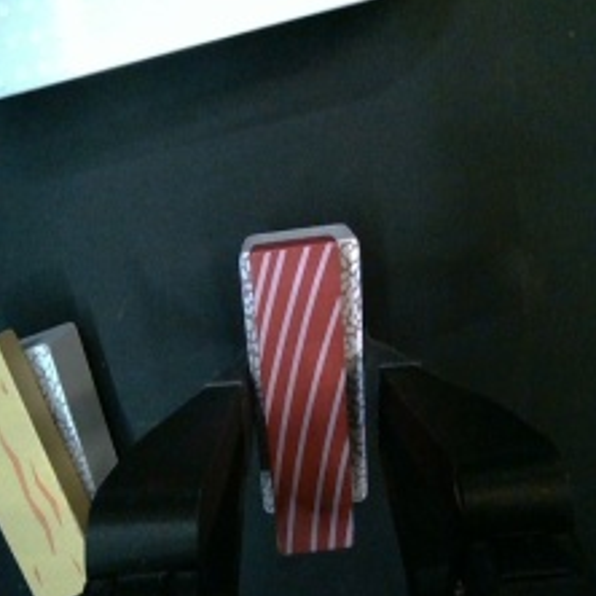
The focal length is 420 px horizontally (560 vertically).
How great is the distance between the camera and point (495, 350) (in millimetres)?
155

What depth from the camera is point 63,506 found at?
5.20 inches

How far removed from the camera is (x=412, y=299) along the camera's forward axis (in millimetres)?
150

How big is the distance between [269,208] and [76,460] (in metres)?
0.090

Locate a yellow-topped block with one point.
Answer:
[20, 463]

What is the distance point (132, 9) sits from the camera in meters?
0.114

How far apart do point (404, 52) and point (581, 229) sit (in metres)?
0.079

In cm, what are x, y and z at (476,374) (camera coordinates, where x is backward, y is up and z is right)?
(-15.7, -2.2, 6.7)

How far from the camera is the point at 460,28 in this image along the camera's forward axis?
132 millimetres

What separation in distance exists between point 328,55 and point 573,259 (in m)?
0.102

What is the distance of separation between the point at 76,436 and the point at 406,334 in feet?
0.379

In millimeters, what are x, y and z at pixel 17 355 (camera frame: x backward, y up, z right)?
(-126, -13, -85)

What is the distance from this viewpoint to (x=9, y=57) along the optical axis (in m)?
0.115

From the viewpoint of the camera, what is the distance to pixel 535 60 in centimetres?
13.5

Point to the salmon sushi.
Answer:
[302, 377]

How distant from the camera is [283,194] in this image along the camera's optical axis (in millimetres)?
141
